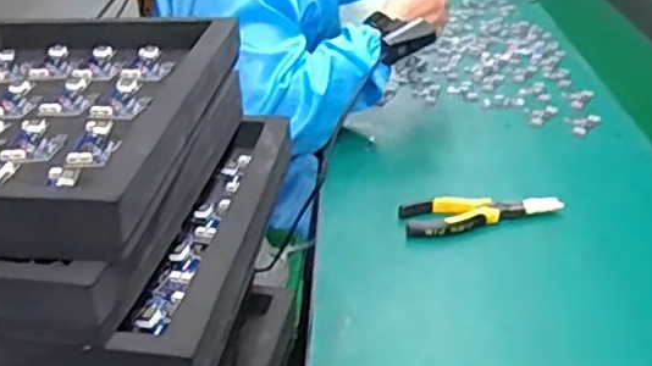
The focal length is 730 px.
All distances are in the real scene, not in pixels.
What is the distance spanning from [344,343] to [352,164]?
0.31 m

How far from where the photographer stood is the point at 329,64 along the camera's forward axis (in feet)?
2.83

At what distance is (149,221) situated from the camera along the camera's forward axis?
38.3cm

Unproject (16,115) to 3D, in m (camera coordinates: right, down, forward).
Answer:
(-0.220, -0.049, 0.501)

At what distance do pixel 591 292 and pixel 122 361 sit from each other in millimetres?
448

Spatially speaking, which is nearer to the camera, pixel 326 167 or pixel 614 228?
pixel 614 228

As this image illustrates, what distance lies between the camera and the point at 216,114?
51.7 centimetres

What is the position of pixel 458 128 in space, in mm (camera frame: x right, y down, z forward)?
(167, -69, 952)

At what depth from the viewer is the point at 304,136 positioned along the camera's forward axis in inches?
33.20

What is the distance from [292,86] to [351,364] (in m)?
0.37

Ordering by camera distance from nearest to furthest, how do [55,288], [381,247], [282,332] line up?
[55,288] < [282,332] < [381,247]

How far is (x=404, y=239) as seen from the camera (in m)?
0.73

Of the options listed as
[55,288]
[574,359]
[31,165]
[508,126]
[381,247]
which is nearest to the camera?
[55,288]

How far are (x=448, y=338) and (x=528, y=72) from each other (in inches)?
23.29

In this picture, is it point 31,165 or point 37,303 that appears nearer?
point 37,303

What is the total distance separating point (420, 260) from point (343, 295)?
98 mm

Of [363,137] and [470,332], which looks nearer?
[470,332]

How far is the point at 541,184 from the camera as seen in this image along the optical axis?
822mm

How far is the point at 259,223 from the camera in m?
0.47

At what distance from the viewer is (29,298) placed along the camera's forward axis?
34.0 cm

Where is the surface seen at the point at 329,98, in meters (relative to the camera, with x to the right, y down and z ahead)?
(0.003, -0.098, 0.849)

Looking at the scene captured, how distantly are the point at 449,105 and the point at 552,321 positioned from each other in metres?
0.45

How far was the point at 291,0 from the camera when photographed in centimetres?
88.5
